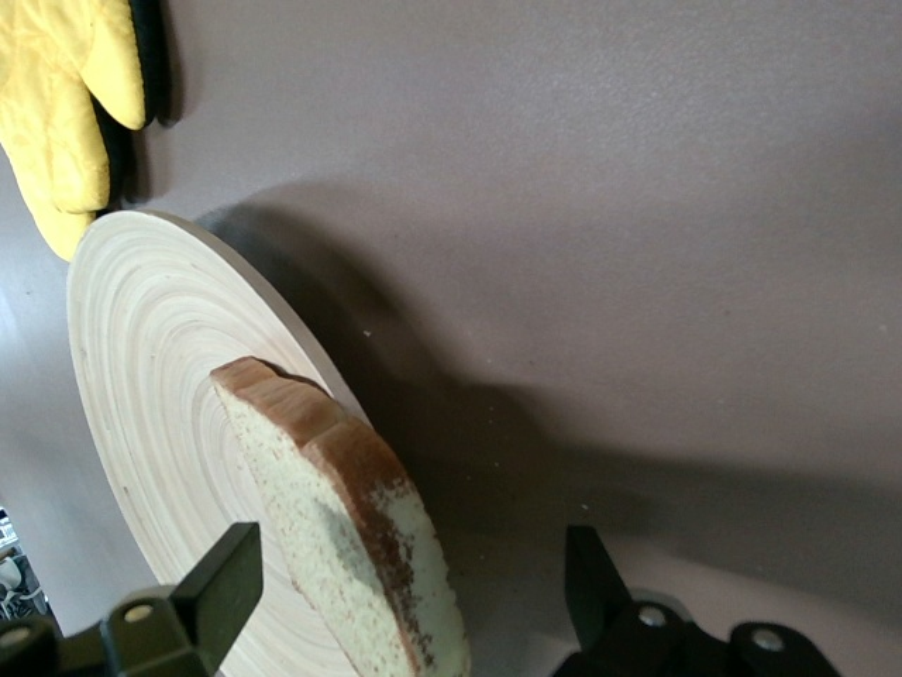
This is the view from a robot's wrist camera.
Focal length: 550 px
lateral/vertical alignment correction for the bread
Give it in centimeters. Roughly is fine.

2 to the left, then 2 up

